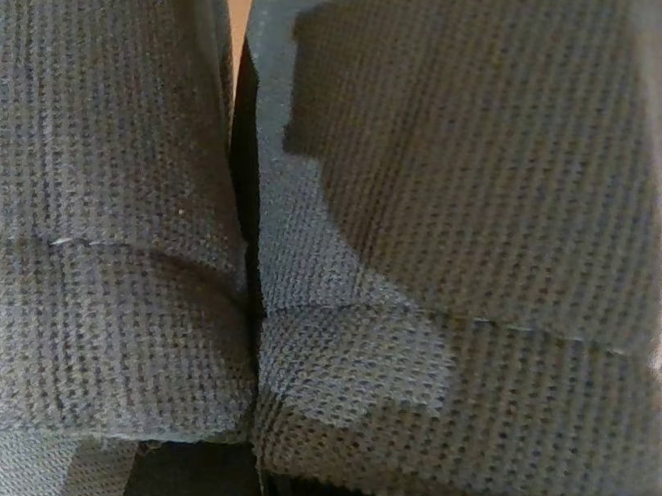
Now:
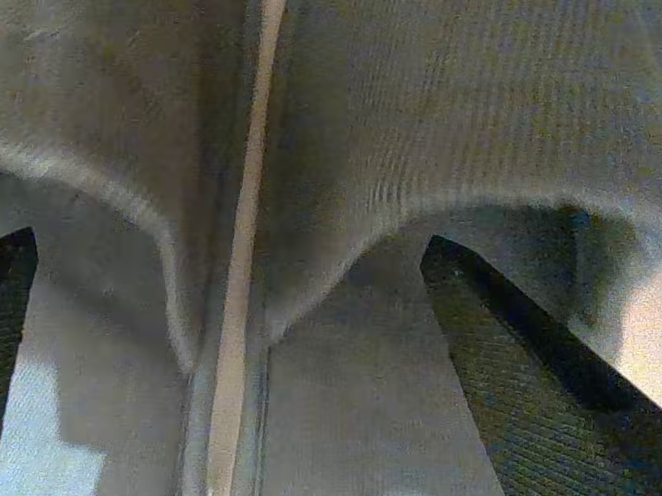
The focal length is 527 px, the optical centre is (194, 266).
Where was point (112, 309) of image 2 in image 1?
out of view
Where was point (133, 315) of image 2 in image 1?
out of view
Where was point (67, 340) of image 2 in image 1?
out of view
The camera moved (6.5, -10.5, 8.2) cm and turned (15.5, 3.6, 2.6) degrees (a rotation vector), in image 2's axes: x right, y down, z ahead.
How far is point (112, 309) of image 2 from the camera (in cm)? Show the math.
Match in image 1: out of view, so can't triangulate
Depth by eye: about 15.0 cm
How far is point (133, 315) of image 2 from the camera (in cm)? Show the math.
Match in image 1: out of view, so can't triangulate
Depth by eye: about 15.0 cm
